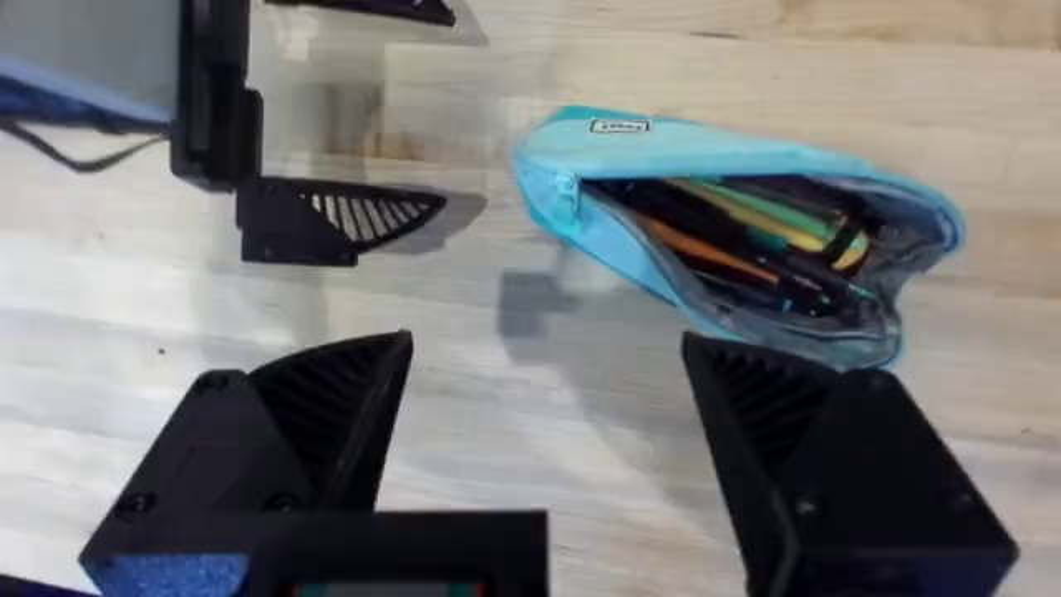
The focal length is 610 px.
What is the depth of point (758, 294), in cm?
33.9
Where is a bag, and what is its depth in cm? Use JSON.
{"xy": [728, 232], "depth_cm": 34.0}
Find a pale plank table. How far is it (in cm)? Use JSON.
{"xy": [496, 398], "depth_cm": 40.9}
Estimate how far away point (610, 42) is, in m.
0.375
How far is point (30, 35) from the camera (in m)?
0.196
